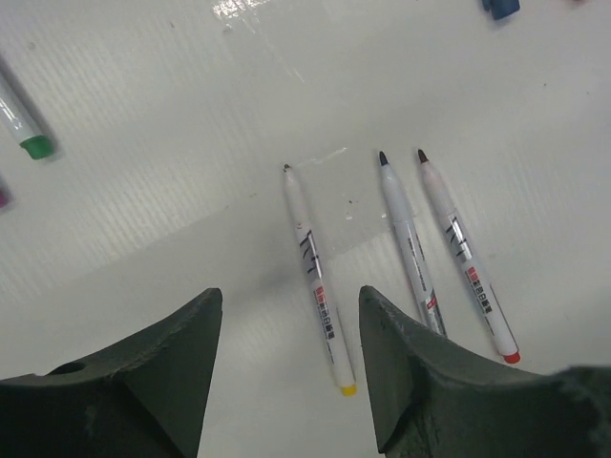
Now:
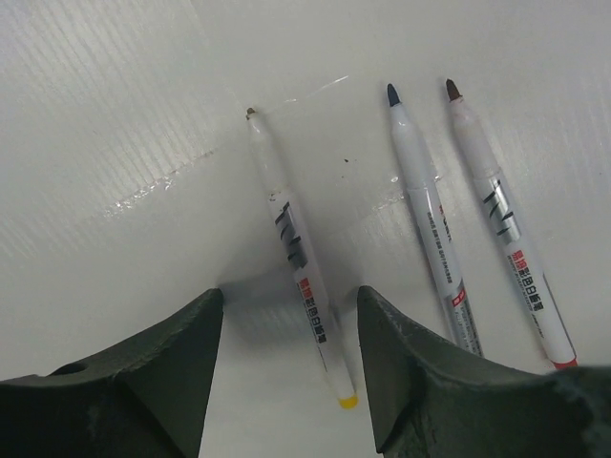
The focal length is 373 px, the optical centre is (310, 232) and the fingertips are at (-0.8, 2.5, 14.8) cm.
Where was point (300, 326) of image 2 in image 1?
[313, 325]
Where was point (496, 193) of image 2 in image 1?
[454, 225]
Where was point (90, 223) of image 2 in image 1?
[159, 245]
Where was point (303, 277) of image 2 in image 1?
[318, 286]
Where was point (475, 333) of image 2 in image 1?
[444, 331]
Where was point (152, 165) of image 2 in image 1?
[210, 202]
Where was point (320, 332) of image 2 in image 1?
[329, 330]
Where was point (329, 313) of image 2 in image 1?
[337, 314]
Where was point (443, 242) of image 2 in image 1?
[419, 261]
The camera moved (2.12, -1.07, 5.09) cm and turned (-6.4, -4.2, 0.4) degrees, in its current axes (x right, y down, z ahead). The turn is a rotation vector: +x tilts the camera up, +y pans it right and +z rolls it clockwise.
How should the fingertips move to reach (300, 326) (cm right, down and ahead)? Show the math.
Match in image 1: (313, 325)
Lens distortion: small
With the camera's turn undone = (313, 325) rotated by (6.4, 4.2, -0.4) degrees = (341, 282)
Disparity in y = 282 - 326 = -44 px
Pixels from centre = 282 - 232 = 50 px
Depth = (focal length · move down - pixels from centre · move ahead) / disparity = (373 · (-1.07) - 50 · 5.09) / (-44) = (-399.11 - 254.5) / (-44) = -653.61 / (-44) = 14.9 cm
Right of the camera = (x - centre x) · depth / focal length = (300 - 310) · 14.9 / 373 = -0.4 cm
Down from the camera = (y - centre y) · depth / focal length = (326 - 232) · 14.9 / 373 = 3.8 cm
Offset = (right, down, depth) - fingertips = (-0.4, 3.8, 14.9) - (-0.8, 2.5, 14.8) = (0.4, 1.3, 0.1) cm
Would the fingertips close on that exact spot? yes
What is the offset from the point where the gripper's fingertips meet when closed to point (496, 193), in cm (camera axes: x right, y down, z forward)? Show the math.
Match in image 1: (454, 225)
Lens distortion: small, but there's too little parallax to triangulate reliably
Estimated depth ≈ 13.2 cm
Right of the camera = (x - centre x) · depth / focal length = (496 - 310) · 13.2 / 373 = 6.6 cm
Down from the camera = (y - centre y) · depth / focal length = (193 - 232) · 13.2 / 373 = -1.4 cm
Offset = (right, down, depth) - fingertips = (6.6, -1.4, 13.2) - (-0.8, 2.5, 14.8) = (7.4, -3.9, -1.6) cm
Would the fingertips close on that exact spot? no
